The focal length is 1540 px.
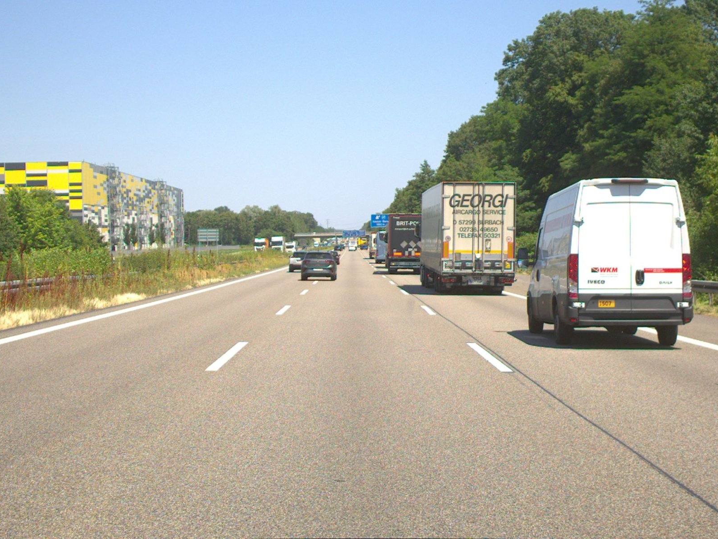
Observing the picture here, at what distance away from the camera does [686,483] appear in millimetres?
10372

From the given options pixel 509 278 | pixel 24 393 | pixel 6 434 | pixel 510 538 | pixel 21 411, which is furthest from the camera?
pixel 509 278

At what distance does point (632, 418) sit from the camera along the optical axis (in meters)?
14.4

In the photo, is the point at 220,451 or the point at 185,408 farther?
the point at 185,408

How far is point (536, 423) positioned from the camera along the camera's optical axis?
13.9 m

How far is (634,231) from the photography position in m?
22.7

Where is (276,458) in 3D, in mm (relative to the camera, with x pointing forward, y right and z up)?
(11566, -618, -1408)

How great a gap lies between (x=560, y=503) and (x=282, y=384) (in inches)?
345

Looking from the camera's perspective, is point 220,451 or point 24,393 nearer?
point 220,451

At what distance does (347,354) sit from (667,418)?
9.02 metres

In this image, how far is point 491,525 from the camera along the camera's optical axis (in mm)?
8764

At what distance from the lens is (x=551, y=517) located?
8.99 meters

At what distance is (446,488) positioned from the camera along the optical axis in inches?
399

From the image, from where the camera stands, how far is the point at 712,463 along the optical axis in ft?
37.3

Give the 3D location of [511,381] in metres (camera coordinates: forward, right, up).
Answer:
(18.56, 1.84, -1.34)

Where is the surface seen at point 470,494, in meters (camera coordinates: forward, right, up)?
(9.90, 0.72, -1.44)

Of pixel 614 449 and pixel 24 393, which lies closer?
pixel 614 449

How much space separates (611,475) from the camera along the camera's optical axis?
10658mm

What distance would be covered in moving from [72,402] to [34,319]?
53.9 ft

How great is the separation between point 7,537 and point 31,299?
27694 mm

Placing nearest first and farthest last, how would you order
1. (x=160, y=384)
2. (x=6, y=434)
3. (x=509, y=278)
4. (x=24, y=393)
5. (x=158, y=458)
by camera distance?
1. (x=158, y=458)
2. (x=6, y=434)
3. (x=24, y=393)
4. (x=160, y=384)
5. (x=509, y=278)

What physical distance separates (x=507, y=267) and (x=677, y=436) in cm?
4005

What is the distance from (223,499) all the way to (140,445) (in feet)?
9.34
